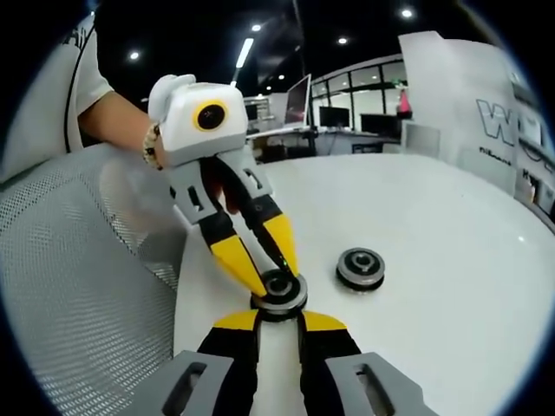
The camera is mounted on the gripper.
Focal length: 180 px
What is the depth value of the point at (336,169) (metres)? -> 0.475 m, roughly.
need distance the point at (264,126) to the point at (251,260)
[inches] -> Roughly 176.6 in in a straight line.
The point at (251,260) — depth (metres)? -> The point at (251,260) sits about 0.123 m away.
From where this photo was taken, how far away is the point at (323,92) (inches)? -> Its depth is about 148.6 in.
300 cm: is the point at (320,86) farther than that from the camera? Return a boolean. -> true
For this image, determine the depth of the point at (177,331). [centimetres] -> Approximately 11.1 cm.
